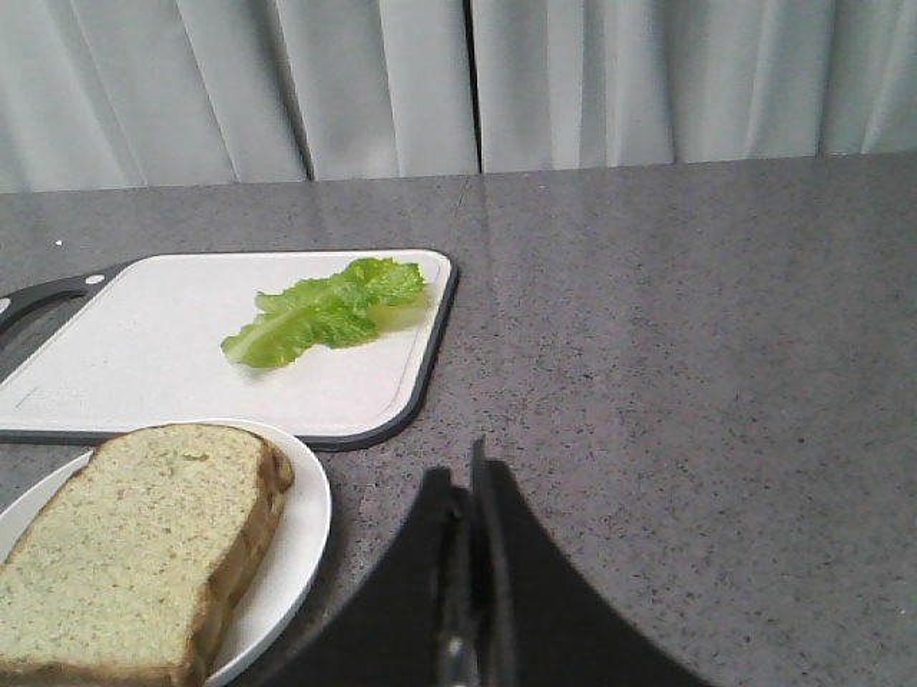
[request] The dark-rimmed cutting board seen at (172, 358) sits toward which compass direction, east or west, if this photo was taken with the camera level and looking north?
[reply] West
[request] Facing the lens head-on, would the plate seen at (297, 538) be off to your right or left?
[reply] Right
